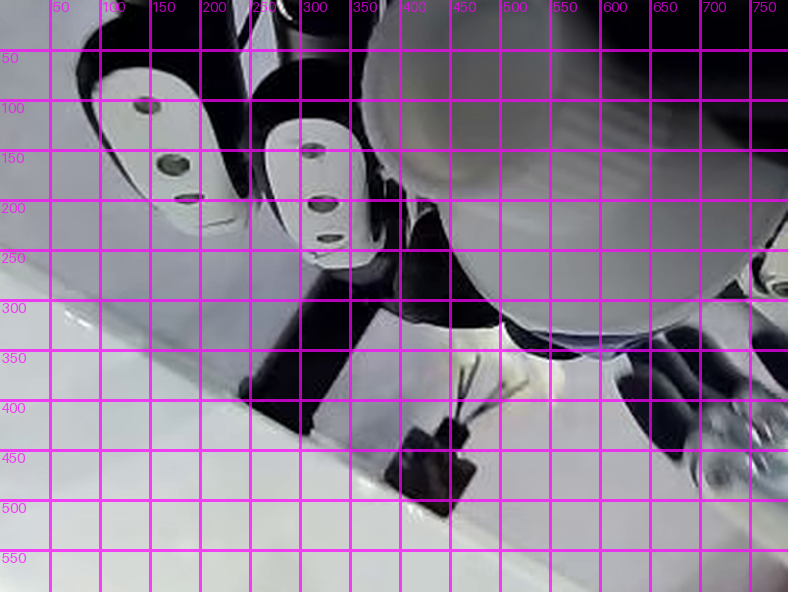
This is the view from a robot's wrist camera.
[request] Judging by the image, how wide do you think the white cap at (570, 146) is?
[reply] The white cap at (570, 146) is roughly 45 mm across.
